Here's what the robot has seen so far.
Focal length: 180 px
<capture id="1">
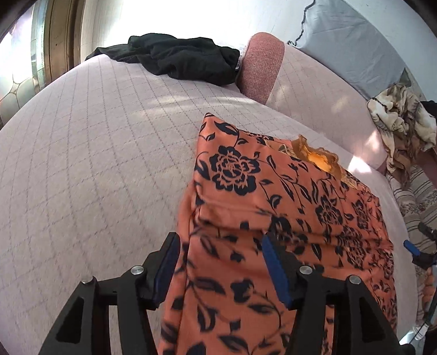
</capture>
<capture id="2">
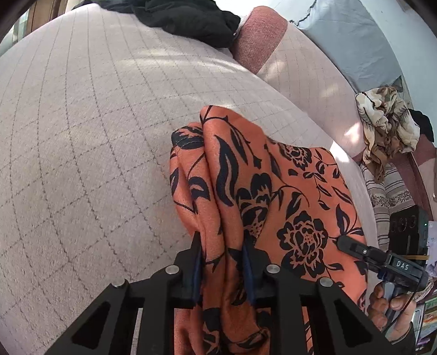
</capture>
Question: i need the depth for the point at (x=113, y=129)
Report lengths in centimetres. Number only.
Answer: 13.3

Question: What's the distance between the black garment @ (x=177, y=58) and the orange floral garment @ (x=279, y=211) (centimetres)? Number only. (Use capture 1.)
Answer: 43.2

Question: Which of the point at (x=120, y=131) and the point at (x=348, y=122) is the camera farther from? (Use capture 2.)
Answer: point at (x=348, y=122)

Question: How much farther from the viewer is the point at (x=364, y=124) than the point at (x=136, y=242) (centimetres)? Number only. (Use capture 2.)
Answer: 45.9

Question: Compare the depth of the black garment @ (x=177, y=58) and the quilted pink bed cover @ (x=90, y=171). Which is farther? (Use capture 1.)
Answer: black garment

